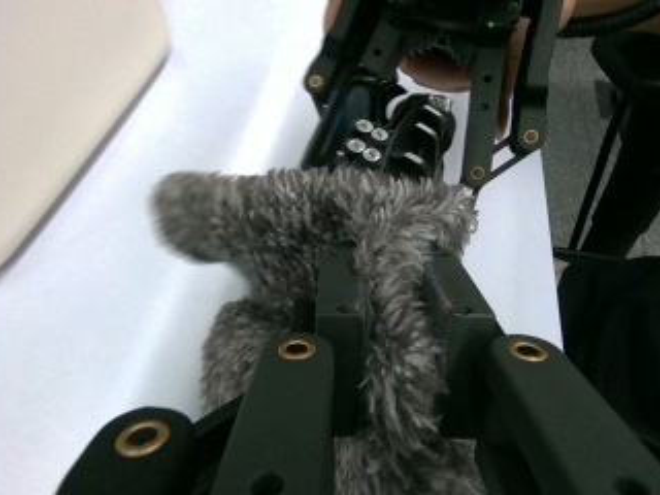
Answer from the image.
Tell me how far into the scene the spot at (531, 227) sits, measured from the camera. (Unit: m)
0.277 m
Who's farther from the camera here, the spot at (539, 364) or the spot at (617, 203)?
the spot at (617, 203)
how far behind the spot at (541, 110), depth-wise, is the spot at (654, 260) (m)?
0.251 m
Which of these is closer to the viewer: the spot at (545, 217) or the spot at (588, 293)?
the spot at (545, 217)
